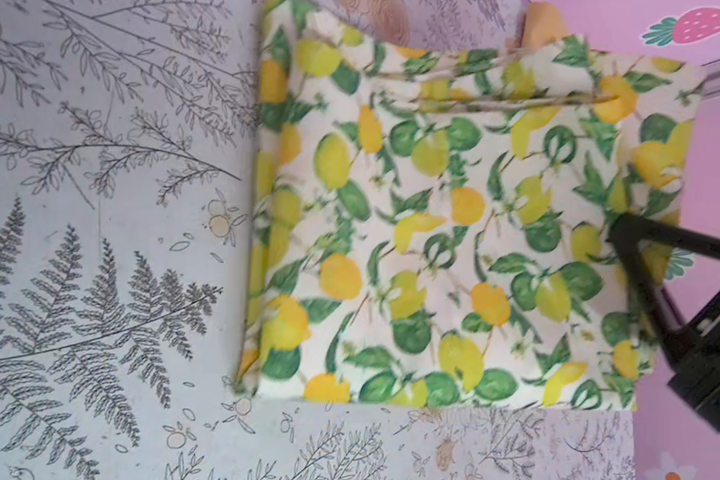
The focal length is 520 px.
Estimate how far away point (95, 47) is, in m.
0.205
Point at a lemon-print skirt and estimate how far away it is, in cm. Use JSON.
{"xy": [449, 171], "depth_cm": 29.1}
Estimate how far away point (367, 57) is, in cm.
29.2
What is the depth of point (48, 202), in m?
0.189
